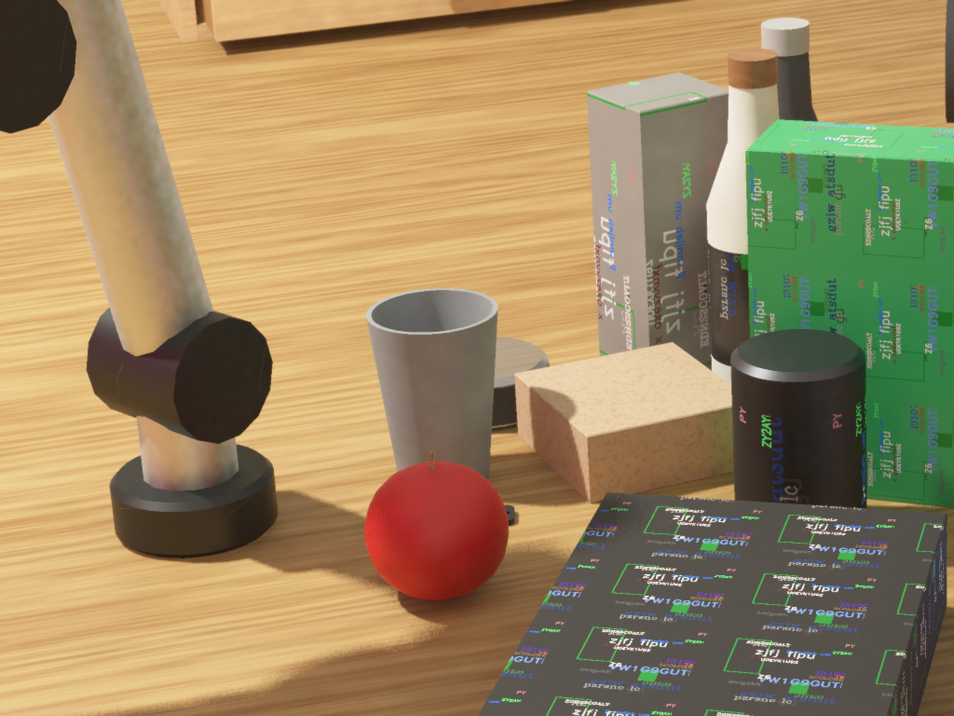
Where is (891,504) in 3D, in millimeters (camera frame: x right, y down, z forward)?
(239, 85, 1492)

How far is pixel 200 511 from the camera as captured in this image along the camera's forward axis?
1.470 metres

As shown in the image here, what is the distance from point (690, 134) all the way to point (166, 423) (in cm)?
38.8

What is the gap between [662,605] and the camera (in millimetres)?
1270

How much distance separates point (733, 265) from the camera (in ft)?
5.161

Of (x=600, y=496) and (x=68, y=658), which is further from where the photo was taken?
(x=600, y=496)

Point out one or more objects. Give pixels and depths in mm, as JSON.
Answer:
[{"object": "cup", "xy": [437, 374], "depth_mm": 1506}, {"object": "can", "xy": [799, 419], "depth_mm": 1402}]

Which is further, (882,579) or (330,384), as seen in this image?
(330,384)

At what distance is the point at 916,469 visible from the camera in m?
1.482

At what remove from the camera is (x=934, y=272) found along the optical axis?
1.435m

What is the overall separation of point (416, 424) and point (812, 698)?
41.3cm

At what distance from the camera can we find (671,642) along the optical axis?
1.233 meters

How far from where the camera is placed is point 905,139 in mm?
1451

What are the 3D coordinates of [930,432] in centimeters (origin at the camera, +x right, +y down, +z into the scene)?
(25.8, 4.2, 147.0)

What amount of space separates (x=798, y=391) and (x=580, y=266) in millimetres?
535

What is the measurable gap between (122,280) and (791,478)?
0.384 m

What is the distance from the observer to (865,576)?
1.286 metres

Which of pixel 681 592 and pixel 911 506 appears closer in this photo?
pixel 681 592
